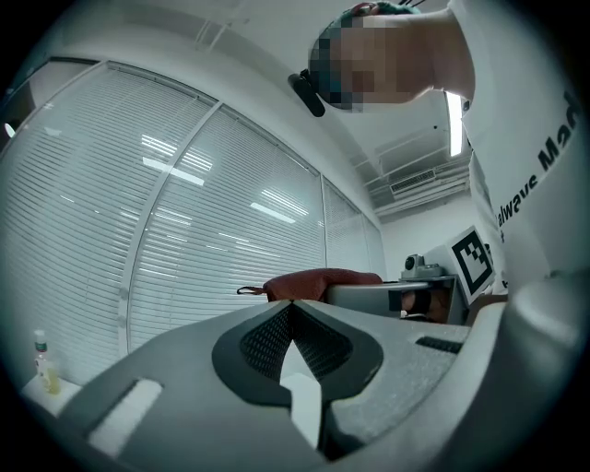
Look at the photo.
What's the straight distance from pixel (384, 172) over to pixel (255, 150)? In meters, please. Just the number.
2.57

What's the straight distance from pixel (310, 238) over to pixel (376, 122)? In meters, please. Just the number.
2.01

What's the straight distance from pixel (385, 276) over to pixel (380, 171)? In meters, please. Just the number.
1.99

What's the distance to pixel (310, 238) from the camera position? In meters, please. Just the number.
1.00

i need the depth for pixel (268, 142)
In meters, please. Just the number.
0.98

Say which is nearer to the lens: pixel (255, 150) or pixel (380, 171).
pixel (255, 150)

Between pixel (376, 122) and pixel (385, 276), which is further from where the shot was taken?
pixel (385, 276)

